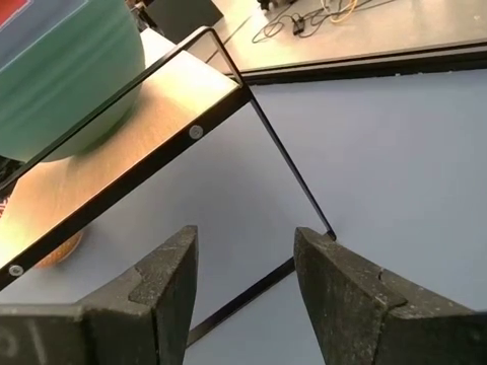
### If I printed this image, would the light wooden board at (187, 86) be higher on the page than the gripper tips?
yes

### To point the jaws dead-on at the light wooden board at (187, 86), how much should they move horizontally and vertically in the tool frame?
left by 33 mm; up by 39 mm

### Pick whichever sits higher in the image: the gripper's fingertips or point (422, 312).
the gripper's fingertips

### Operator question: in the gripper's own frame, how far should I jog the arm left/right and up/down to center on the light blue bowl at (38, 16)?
left by 108 mm; up by 79 mm

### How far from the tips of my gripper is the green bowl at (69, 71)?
151 mm

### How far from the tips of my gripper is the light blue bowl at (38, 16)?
165 mm

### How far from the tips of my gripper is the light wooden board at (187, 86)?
152 mm

